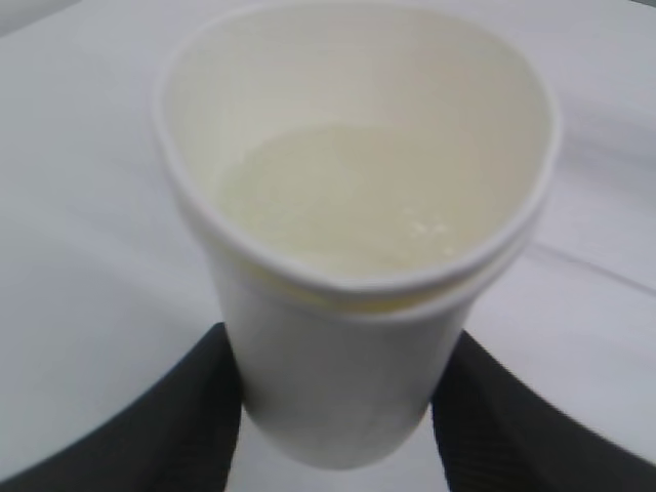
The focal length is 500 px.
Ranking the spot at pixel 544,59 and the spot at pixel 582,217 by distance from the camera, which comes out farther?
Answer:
spot at pixel 544,59
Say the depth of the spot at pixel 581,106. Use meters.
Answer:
0.382
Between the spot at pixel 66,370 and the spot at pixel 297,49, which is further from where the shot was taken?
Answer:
spot at pixel 66,370
